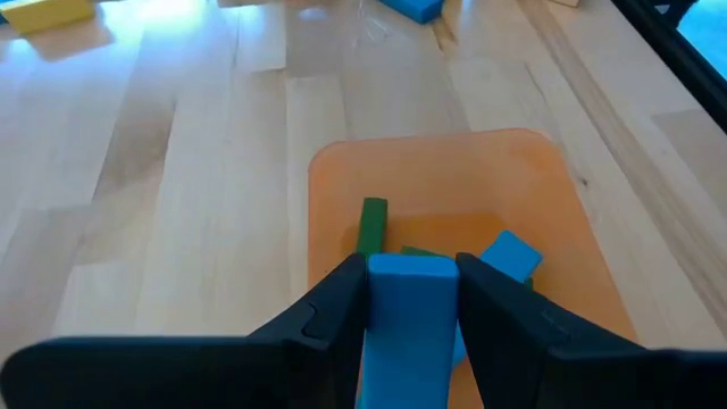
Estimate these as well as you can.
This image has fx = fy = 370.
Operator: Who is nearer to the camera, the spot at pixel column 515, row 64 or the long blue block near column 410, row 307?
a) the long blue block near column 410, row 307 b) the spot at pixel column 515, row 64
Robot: a) the long blue block near column 410, row 307
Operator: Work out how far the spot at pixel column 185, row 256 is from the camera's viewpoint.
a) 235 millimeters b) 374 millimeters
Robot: a) 235 millimeters
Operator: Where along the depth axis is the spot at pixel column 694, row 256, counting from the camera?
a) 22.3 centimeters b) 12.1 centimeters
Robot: a) 22.3 centimeters
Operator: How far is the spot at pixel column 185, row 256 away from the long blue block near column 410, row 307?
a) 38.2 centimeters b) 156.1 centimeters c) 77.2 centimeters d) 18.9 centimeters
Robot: d) 18.9 centimeters
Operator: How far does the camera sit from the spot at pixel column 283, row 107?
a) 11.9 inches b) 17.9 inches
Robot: a) 11.9 inches
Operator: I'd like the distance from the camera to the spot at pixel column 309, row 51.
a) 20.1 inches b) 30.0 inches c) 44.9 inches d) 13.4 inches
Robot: d) 13.4 inches
